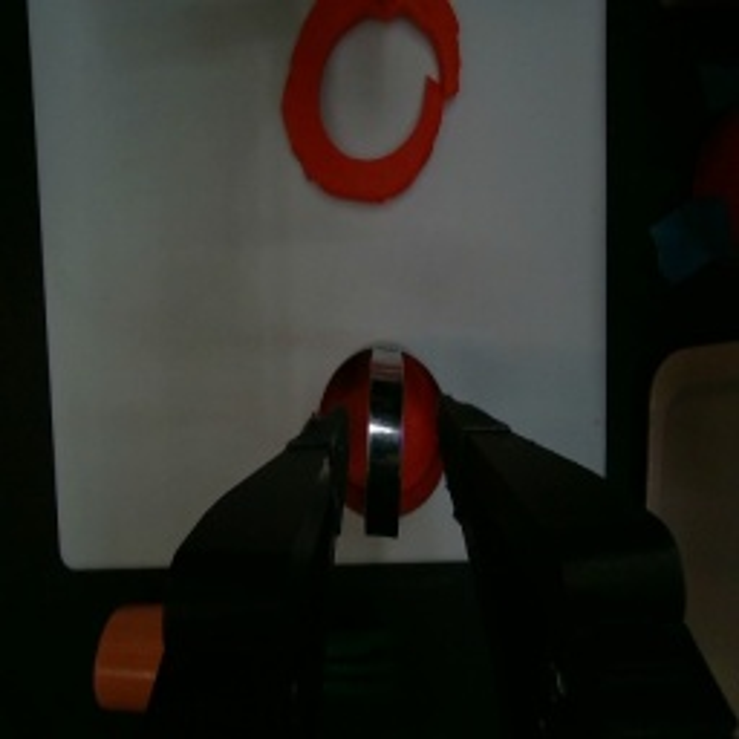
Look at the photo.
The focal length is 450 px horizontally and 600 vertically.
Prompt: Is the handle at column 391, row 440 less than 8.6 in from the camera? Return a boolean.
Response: True

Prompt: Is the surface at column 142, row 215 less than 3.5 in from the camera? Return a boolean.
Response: False

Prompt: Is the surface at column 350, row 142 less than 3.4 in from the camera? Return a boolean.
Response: False

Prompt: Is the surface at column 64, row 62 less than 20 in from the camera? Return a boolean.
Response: True

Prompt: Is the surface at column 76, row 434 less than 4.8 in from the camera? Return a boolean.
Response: False

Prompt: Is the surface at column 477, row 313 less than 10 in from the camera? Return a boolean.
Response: True

